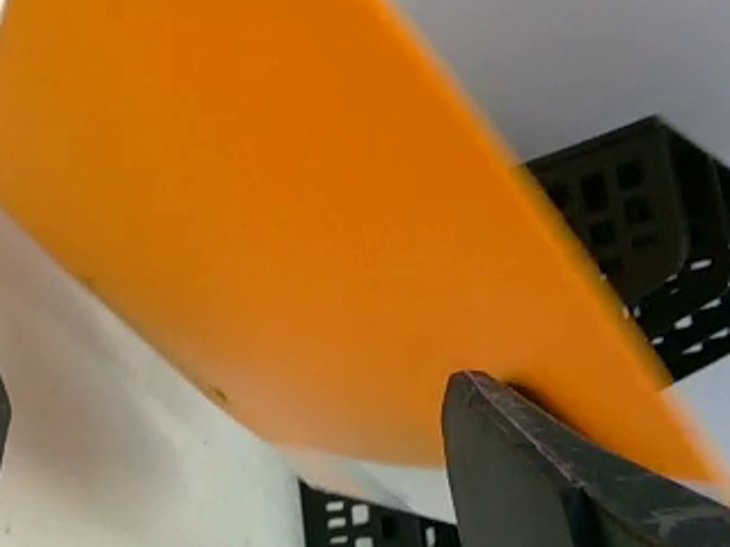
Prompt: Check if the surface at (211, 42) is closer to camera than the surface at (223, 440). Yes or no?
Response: yes

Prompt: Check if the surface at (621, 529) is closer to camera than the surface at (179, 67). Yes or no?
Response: yes

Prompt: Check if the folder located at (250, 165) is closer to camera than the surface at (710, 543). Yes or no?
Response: no

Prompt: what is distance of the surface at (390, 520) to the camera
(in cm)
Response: roughly 55.7 cm

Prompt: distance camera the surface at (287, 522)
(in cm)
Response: roughly 58.4 cm

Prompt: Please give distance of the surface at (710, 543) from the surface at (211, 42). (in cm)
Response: roughly 16.0 cm

